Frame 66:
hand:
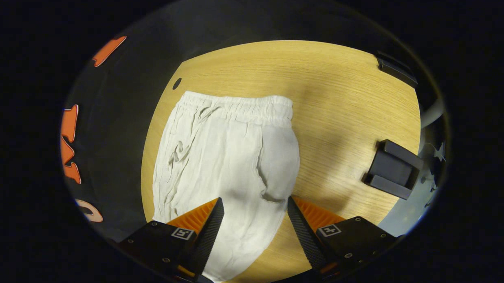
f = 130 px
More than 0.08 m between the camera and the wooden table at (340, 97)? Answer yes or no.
Yes
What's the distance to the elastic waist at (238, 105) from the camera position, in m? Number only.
0.197
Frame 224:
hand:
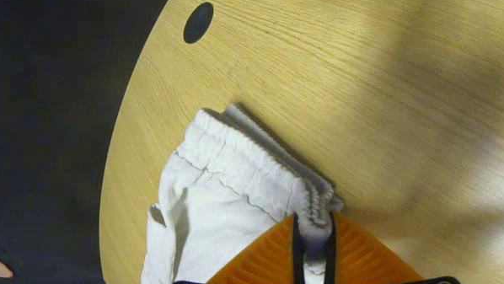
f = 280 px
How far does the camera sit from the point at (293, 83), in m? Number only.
0.193
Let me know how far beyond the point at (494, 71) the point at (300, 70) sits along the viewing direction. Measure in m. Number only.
0.093
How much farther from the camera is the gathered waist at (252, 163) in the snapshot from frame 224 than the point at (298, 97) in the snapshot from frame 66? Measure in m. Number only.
0.031
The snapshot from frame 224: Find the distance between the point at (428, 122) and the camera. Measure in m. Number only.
0.126
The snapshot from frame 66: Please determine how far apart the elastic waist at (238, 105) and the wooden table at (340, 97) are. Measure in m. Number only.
0.149
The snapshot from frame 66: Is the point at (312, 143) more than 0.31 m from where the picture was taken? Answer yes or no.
No
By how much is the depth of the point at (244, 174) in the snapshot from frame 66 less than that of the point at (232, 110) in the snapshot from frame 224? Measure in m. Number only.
0.056
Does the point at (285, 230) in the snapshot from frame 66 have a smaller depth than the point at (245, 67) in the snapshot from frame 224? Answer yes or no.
Yes
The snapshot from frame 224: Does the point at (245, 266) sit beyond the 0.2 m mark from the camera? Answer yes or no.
No
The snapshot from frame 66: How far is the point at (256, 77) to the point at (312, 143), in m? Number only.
0.158
